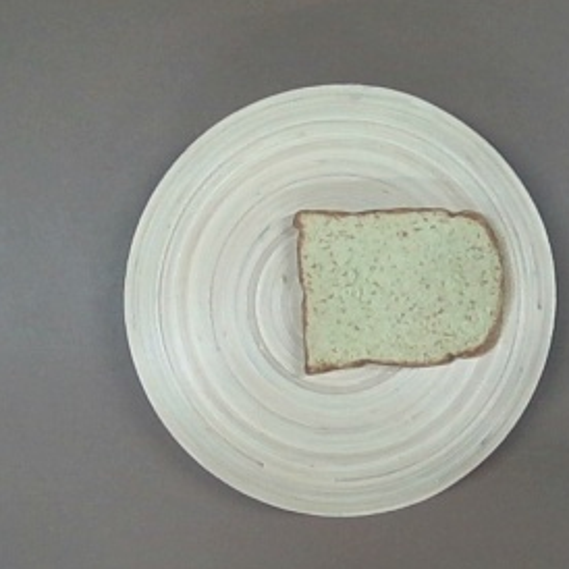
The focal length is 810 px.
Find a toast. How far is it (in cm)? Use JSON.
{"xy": [401, 289], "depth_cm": 56.5}
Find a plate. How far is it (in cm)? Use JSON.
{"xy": [227, 347], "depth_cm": 59.2}
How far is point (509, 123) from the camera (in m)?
0.595
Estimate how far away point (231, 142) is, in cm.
56.4
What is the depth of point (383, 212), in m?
0.567
